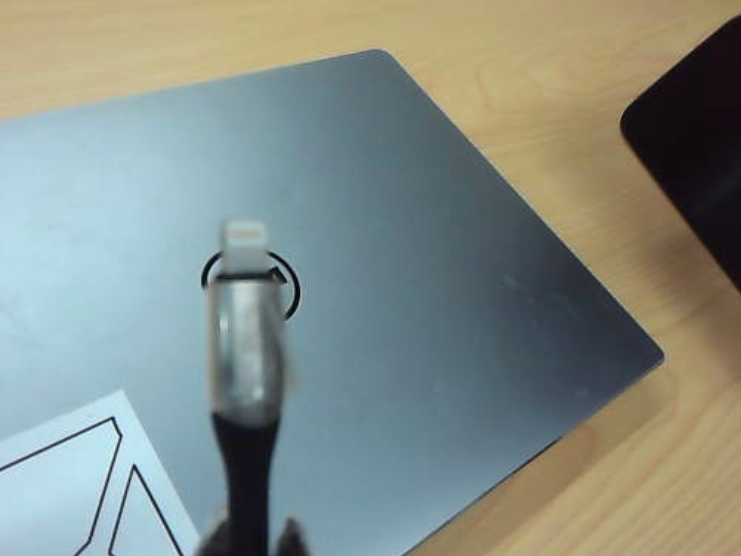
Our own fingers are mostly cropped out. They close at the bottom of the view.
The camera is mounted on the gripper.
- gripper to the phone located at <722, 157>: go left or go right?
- right
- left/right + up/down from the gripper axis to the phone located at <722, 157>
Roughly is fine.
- right 198 mm and down 27 mm
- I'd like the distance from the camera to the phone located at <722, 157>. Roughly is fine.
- 321 mm
